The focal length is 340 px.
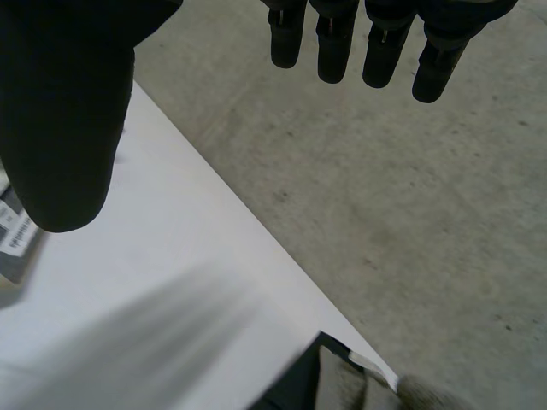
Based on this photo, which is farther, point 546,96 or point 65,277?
point 546,96

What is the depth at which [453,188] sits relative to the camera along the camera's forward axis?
1.857ft

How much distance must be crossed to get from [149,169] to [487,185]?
1.802 feet

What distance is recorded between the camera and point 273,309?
0.490m

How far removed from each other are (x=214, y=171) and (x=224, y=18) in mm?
306

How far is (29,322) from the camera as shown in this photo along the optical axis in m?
0.244

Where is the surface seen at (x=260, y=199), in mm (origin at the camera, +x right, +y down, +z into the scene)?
(-21, -6, 686)

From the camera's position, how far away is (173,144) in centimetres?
65.7

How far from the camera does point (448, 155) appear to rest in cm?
56.3

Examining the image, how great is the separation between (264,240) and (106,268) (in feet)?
1.147

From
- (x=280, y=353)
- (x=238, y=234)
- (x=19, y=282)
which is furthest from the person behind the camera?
(x=238, y=234)

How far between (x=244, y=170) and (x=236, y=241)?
0.604ft

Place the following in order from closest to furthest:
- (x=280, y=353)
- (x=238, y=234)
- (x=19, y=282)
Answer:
(x=19, y=282)
(x=280, y=353)
(x=238, y=234)

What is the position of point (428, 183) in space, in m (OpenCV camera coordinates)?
(0.272, -0.033, 0.578)

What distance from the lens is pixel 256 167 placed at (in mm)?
680

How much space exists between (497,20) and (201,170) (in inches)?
21.78

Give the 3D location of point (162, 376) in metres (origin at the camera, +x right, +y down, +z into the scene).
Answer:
(-0.092, 0.150, 0.287)

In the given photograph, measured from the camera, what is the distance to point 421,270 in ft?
1.959

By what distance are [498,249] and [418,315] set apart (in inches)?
6.95

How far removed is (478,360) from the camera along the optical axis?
0.581 m

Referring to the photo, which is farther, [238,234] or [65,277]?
[238,234]

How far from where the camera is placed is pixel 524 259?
1.776ft

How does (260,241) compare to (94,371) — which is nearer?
(94,371)
